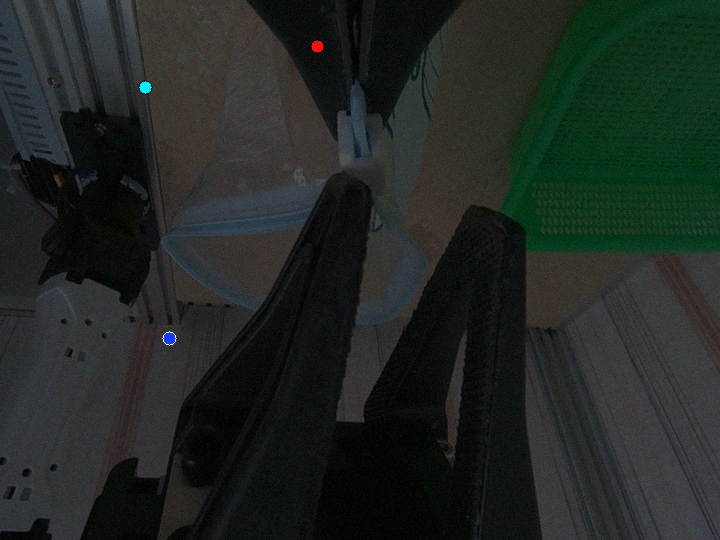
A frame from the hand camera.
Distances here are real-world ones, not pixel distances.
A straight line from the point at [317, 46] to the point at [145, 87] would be 42 cm long.
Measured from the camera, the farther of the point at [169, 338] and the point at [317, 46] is the point at [169, 338].
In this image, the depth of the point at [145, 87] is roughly 40 cm.
